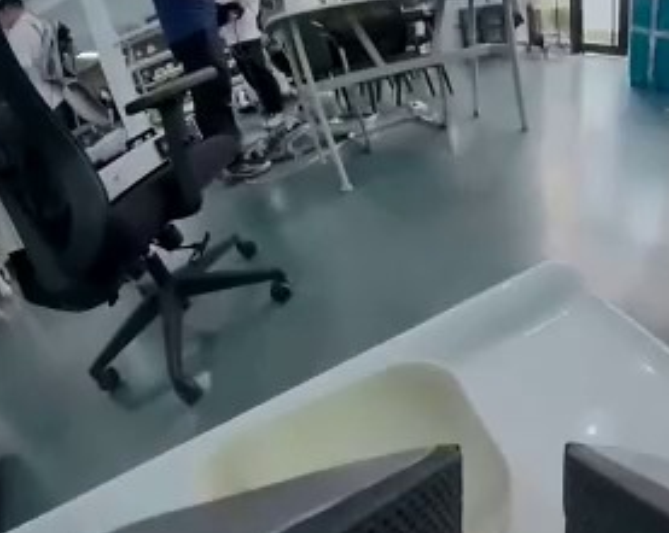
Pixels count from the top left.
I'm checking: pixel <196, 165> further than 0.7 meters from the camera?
Yep.
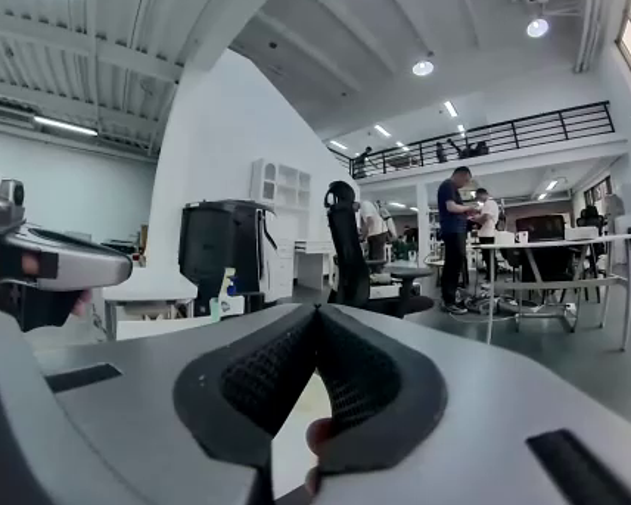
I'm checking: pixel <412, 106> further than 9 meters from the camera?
Nope.
